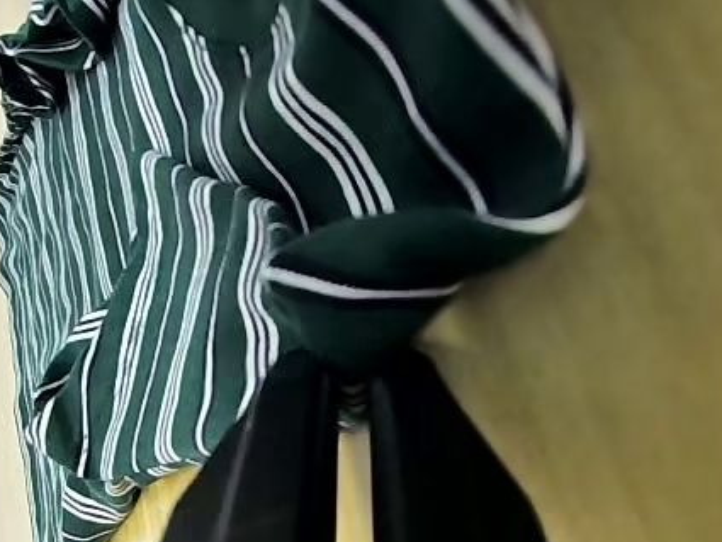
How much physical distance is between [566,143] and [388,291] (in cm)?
3.3

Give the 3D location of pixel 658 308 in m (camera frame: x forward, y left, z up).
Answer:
(0.073, -0.041, -0.005)

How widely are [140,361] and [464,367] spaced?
4.53 inches

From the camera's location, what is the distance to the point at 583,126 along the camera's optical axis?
0.077 m

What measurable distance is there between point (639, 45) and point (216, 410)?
0.368 ft

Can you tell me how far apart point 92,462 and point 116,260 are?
0.081 meters

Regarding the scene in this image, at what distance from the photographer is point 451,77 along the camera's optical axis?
83 mm

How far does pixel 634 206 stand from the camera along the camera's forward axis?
0.249 feet

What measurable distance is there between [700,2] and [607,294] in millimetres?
40

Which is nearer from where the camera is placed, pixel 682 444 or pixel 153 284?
pixel 682 444

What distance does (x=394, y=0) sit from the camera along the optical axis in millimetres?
88

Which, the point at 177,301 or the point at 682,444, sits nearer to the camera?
the point at 682,444

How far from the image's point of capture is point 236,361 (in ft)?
0.391

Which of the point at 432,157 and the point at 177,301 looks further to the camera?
the point at 177,301

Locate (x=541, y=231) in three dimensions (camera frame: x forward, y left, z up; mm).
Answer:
(76, -26, 6)

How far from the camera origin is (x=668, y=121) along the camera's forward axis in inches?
2.88

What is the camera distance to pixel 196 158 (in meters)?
0.142

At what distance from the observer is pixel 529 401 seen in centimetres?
7.6

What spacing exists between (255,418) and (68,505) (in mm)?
209

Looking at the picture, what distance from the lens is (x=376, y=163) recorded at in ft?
0.299

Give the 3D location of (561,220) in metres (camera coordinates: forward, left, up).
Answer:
(0.076, -0.029, 0.007)
